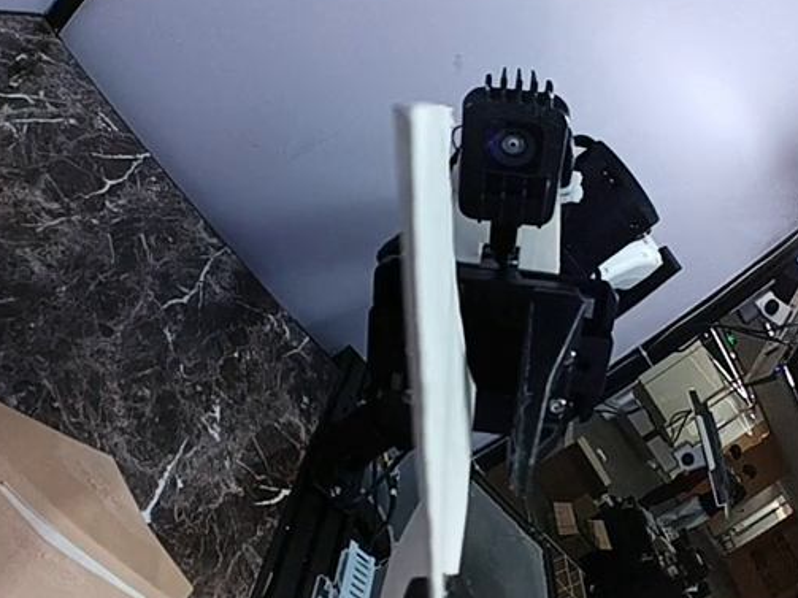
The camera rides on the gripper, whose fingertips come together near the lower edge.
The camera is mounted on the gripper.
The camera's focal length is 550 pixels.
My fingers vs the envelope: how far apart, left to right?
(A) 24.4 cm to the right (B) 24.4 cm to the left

(B) 24.4 cm to the left

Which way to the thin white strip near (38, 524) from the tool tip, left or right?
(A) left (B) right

(A) left

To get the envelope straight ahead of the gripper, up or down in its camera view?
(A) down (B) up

(A) down

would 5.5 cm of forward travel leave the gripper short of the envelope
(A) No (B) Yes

(B) Yes

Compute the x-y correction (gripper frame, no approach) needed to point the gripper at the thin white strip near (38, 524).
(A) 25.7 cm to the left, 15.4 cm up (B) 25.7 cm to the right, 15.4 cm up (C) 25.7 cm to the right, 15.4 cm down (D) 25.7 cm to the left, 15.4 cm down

(D) 25.7 cm to the left, 15.4 cm down

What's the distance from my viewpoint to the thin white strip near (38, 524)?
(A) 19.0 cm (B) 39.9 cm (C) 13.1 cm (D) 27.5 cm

(D) 27.5 cm

